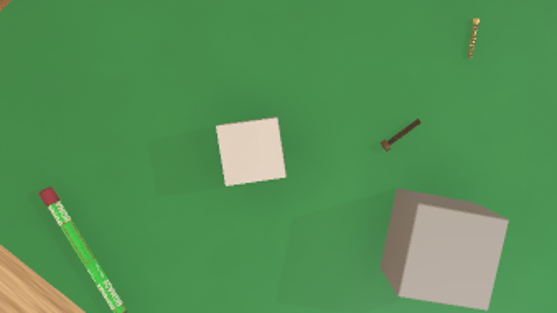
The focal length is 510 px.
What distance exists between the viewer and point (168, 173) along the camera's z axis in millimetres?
334

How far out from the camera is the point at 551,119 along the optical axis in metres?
0.33

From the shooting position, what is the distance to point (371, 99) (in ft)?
1.08

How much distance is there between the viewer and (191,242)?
1.109ft

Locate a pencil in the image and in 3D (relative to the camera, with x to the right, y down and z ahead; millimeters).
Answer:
(84, 254), at (-117, 60, 331)

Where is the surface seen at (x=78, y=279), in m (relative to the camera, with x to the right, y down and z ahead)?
(-0.124, 0.078, 0.341)

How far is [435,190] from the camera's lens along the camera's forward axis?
0.33 metres

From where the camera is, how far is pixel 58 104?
0.33 m

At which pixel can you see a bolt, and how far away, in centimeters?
(401, 134), 32.5 centimeters

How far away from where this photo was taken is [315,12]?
1.060 ft

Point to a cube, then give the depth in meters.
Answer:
(251, 150), 0.297 meters

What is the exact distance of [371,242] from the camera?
0.34 meters
